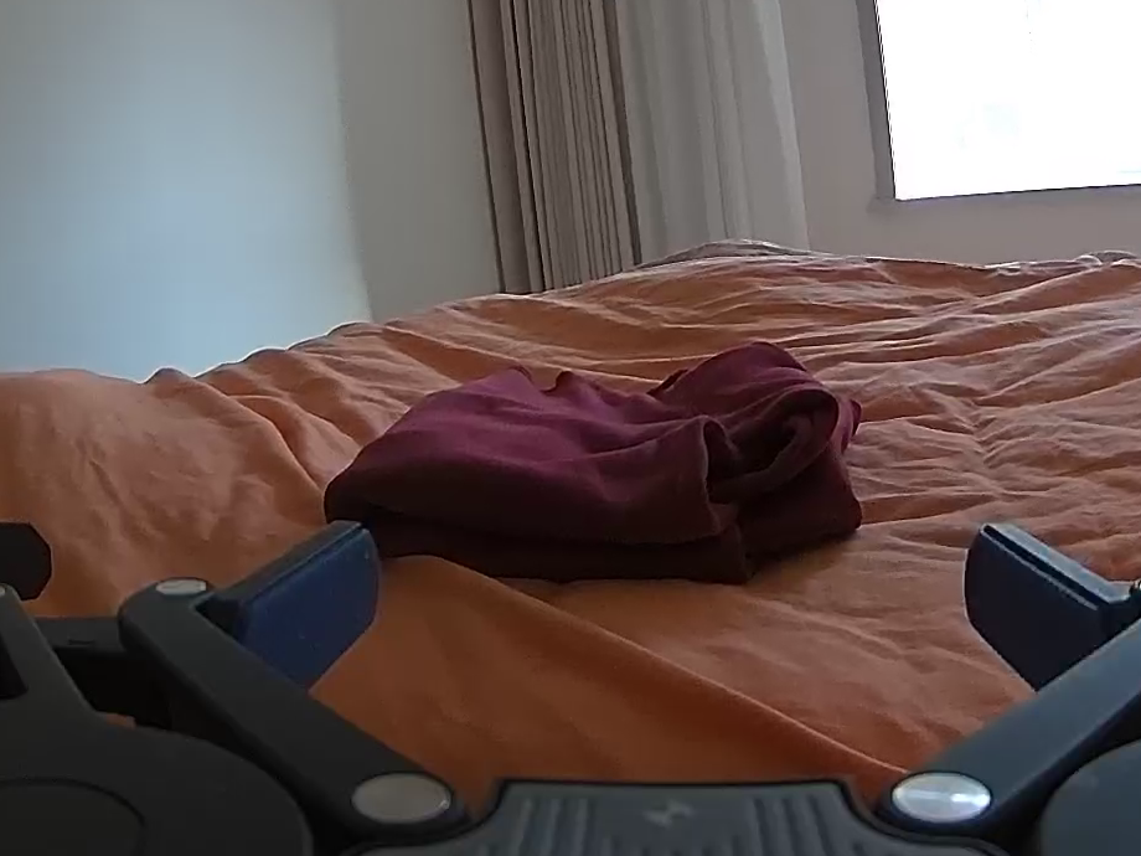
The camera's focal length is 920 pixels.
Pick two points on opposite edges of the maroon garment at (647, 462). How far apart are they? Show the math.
Real size ~ 22.9 cm
Endpoints: (354, 462), (842, 462)
Apparent size = 842 - 354 = 488 px
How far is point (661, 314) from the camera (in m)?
0.89
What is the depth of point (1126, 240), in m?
2.68
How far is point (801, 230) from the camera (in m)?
2.96
